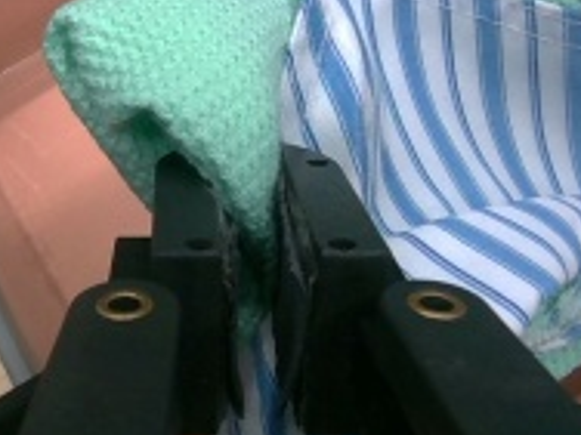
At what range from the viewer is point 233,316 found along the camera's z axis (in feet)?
0.308

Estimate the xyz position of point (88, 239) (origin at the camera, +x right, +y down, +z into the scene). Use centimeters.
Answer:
(-7.6, 0.8, 24.2)

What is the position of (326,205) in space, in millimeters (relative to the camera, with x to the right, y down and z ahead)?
(4, -2, 91)

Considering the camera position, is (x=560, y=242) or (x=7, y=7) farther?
(x=7, y=7)

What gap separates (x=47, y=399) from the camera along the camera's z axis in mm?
58

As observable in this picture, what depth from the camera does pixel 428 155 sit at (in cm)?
12.4

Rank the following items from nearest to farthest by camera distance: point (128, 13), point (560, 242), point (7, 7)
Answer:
point (128, 13) → point (560, 242) → point (7, 7)

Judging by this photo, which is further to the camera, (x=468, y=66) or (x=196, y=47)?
(x=468, y=66)

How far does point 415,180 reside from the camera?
0.400ft

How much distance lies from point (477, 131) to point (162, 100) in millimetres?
62

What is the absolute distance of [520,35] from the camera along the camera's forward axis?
5.00 inches

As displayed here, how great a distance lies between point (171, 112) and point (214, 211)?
15 millimetres

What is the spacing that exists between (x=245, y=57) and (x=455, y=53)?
4.5 centimetres

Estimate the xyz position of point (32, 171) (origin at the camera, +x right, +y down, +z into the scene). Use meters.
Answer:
(-0.103, -0.019, 0.257)

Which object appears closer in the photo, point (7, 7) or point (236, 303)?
point (236, 303)

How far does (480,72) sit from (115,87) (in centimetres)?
6.9

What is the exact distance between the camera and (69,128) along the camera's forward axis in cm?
26.6

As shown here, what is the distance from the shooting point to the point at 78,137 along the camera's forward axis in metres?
0.264

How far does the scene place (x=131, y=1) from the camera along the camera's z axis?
0.095 m

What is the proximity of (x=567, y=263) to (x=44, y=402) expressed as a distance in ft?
0.280

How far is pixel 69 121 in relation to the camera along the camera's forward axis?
0.268m

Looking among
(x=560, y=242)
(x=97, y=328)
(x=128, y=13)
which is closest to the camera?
(x=97, y=328)
